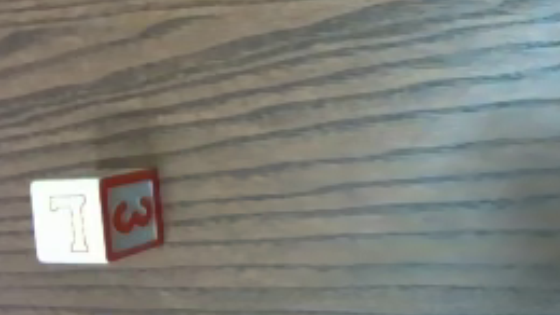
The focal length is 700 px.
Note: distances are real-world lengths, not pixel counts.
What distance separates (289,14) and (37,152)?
12.7 centimetres

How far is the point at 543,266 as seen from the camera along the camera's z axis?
0.208m

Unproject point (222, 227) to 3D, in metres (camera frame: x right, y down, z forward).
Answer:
(-0.019, 0.025, 0.266)

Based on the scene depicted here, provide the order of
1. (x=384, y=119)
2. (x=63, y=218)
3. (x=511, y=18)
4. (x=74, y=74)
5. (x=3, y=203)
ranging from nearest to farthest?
(x=511, y=18) → (x=384, y=119) → (x=63, y=218) → (x=74, y=74) → (x=3, y=203)

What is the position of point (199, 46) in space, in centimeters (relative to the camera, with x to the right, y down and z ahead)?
(-2.8, -4.1, 26.2)

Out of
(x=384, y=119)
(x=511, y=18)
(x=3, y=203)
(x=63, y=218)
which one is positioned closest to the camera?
(x=511, y=18)

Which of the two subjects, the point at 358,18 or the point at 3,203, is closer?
the point at 358,18

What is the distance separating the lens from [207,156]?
266mm

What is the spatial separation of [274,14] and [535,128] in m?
0.098

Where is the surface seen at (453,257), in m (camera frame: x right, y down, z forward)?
(0.056, 0.033, 0.223)

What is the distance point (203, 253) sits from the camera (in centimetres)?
27.2

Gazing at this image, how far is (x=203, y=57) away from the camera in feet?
0.858

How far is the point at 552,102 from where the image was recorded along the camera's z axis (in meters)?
0.201

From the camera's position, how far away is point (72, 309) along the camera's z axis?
307mm

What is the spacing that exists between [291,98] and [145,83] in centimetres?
6.2

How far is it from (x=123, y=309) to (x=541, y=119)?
18.0 cm

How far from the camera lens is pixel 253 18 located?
25.0 cm

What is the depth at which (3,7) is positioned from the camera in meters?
0.307

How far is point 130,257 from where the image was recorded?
0.946ft

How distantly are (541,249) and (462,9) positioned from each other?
7.9 cm

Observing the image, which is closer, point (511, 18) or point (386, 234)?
point (511, 18)

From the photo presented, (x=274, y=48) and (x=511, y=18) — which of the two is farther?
(x=274, y=48)

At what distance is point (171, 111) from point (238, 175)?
0.036 m
